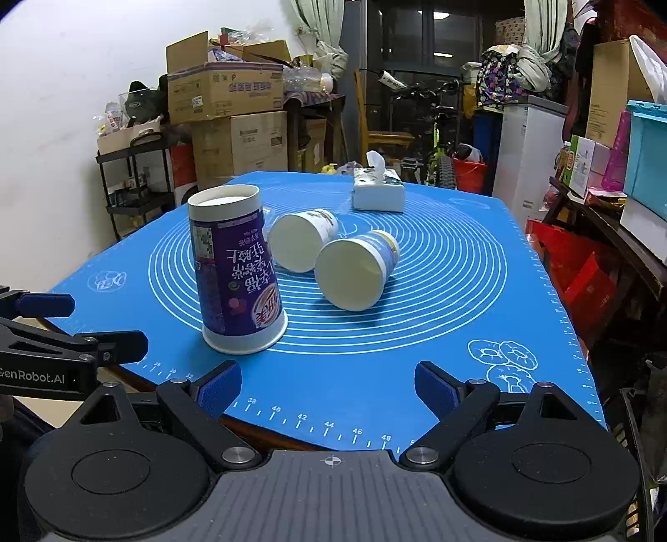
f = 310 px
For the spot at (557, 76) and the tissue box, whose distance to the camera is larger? the spot at (557, 76)
